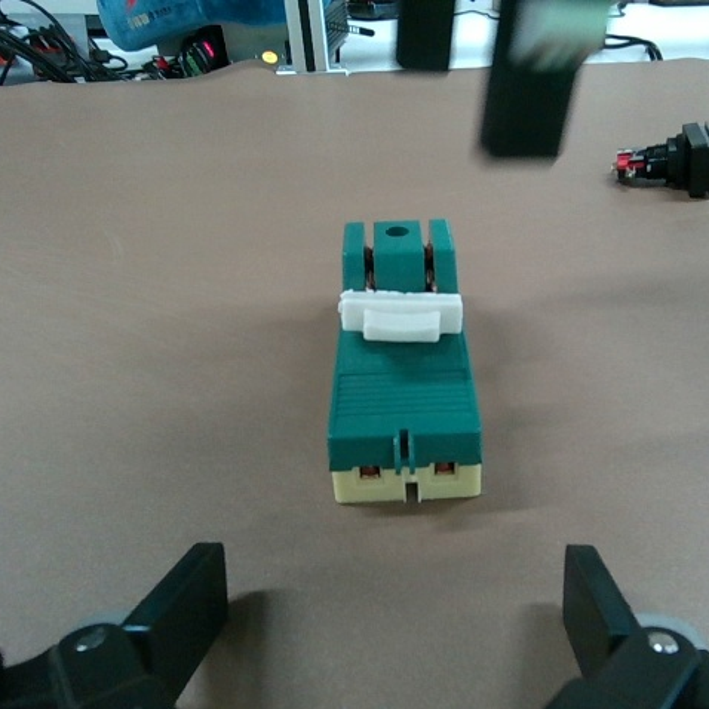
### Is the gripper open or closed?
The gripper is open, with its two black fingers spread wide apart.

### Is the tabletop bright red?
No, it's brownish grey.

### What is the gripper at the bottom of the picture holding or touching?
It doesn't appear to be holding or touching anything.

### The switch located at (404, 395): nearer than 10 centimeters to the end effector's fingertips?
yes

